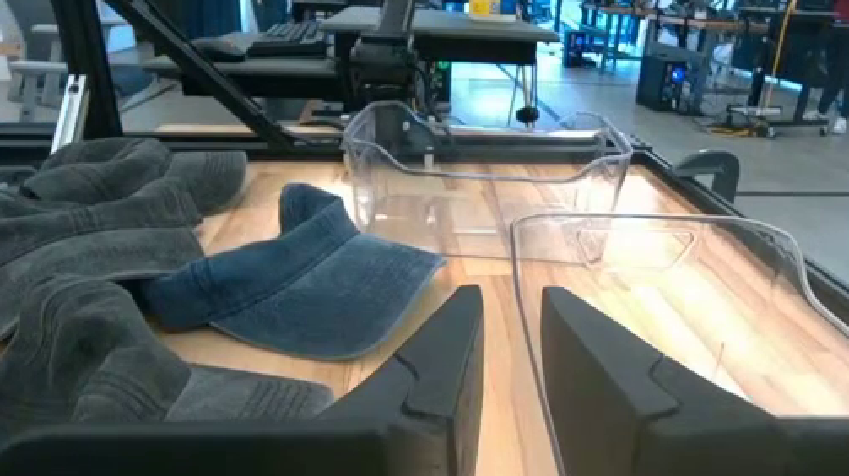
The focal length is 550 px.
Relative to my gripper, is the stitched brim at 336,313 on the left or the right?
Left for the stitched brim at 336,313.
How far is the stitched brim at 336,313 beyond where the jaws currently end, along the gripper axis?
Approximately 23.4 cm.
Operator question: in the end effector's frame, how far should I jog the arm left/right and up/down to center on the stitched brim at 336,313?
Shift 10.1 cm left and 14.1 cm down.
